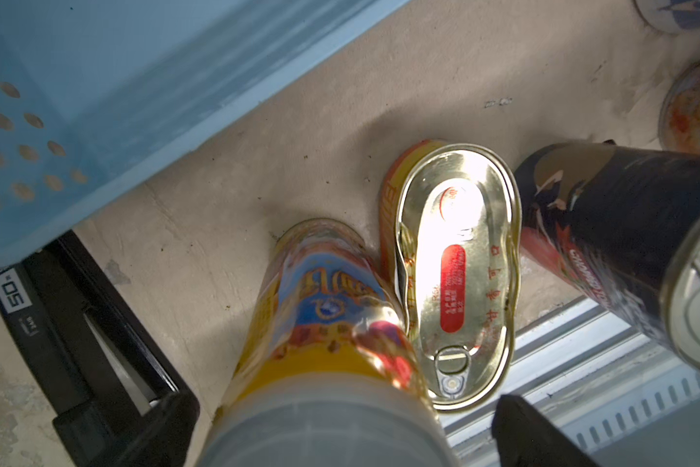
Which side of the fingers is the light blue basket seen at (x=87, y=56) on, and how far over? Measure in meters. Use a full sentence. Lining my fingers up with the light blue basket seen at (x=87, y=56) takes a sideways move of 0.132 meters left.
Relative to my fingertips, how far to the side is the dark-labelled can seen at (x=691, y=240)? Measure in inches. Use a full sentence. The lateral offset of the dark-labelled can seen at (x=691, y=240) from the gripper fingertips is 4.4 inches right.
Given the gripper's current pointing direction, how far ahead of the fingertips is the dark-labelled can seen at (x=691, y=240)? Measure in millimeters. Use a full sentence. In the gripper's forward direction, the gap from the tips to the dark-labelled can seen at (x=691, y=240) measures 30 millimeters.
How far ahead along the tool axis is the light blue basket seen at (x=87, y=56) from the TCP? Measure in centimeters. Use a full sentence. Only counting the approach direction, the light blue basket seen at (x=87, y=56) is forward of the fingertip plane by 12.1 centimeters.
